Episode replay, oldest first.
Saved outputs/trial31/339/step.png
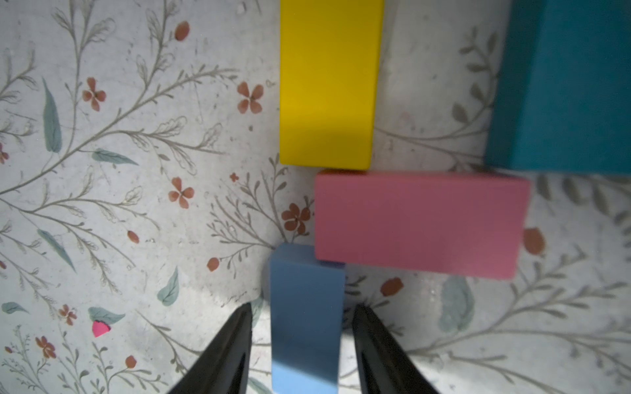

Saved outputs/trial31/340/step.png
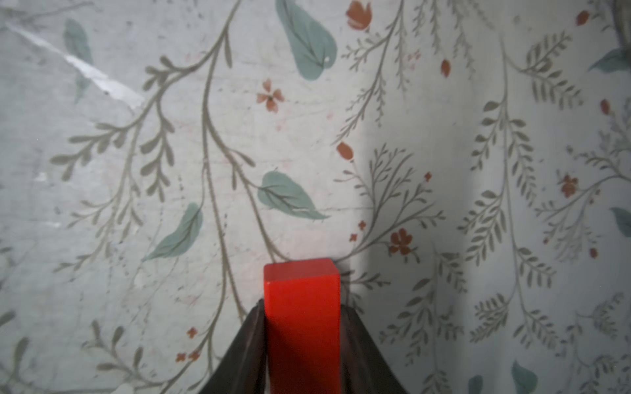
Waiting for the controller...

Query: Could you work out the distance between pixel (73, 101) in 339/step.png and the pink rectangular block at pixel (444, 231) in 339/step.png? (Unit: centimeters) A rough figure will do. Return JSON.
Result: {"answer_cm": 17}
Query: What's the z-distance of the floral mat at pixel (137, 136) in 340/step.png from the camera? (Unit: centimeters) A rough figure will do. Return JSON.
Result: {"answer_cm": 8}
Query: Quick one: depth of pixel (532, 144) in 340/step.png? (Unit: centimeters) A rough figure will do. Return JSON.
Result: {"answer_cm": 12}
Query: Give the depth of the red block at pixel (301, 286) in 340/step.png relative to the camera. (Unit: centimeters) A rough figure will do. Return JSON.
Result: {"answer_cm": 8}
